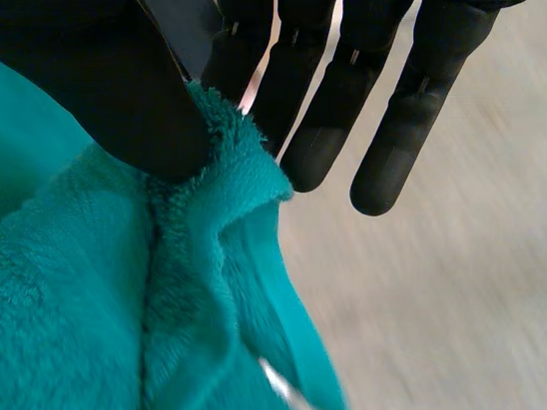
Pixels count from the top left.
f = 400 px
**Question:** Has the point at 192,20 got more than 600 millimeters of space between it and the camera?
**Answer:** nope

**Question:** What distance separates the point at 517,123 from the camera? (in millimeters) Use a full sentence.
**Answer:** In this image, the depth of the point at 517,123 is roughly 657 millimeters.

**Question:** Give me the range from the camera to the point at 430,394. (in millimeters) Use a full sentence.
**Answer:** The point at 430,394 appears at a camera distance of 530 millimeters.

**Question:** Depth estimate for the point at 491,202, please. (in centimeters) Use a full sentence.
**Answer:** The distance between the lens and the point at 491,202 is 61.5 centimeters.

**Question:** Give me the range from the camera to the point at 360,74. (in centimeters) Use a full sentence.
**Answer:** The point at 360,74 has a depth from the camera of 13.6 centimeters.

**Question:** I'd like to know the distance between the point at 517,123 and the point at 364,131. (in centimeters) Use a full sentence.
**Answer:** The distance from the point at 517,123 to the point at 364,131 is 24.4 centimeters.

